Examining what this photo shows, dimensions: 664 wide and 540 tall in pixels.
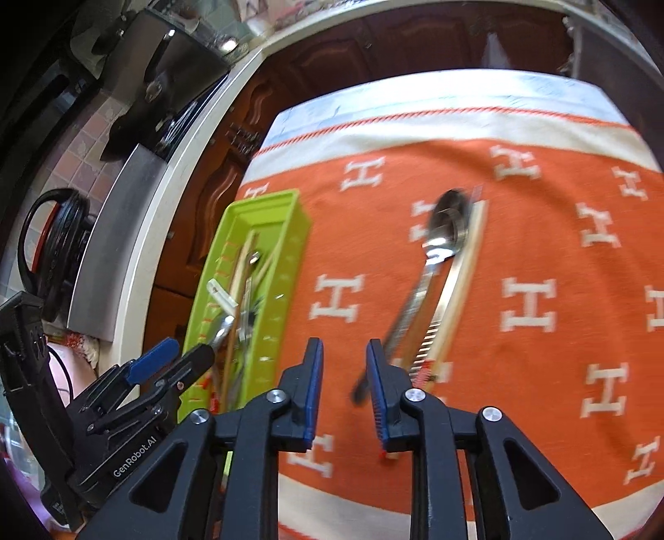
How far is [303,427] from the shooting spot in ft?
0.233

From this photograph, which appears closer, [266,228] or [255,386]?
[255,386]

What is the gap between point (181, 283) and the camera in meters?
0.391

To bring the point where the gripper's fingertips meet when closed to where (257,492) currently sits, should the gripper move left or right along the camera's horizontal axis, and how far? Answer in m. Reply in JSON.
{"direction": "left", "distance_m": 0.021}

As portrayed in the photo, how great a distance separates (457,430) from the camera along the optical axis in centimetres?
6.6

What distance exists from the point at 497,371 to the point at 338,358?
0.440 feet

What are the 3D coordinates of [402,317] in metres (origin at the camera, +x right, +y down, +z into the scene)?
(0.048, 0.024, 0.203)

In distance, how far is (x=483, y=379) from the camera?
0.164m

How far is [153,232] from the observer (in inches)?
12.56

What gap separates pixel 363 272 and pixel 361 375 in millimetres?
92

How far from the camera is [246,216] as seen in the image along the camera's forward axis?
30.6 centimetres

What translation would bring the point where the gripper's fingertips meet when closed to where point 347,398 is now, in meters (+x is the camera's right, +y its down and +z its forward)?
(0.002, 0.059, 0.076)

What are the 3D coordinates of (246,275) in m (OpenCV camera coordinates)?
(-0.119, -0.014, 0.298)

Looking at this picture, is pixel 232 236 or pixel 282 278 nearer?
pixel 282 278

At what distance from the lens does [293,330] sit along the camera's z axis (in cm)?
25.0

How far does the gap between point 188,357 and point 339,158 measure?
0.910 feet

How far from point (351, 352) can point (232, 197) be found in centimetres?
45.9

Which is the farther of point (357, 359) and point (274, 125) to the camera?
point (274, 125)

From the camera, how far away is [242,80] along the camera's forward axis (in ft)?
1.538

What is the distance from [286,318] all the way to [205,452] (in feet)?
0.666

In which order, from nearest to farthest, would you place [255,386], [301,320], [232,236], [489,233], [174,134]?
1. [489,233]
2. [255,386]
3. [301,320]
4. [232,236]
5. [174,134]

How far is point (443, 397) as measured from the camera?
17.2 cm

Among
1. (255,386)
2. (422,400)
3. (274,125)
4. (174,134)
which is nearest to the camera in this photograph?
(422,400)

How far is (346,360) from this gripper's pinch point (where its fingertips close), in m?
0.091

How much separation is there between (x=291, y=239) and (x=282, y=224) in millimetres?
57

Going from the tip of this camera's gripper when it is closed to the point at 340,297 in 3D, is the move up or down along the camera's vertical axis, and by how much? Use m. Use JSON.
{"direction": "up", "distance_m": 0.027}

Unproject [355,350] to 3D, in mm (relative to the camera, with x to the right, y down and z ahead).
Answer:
(10, 54, 216)
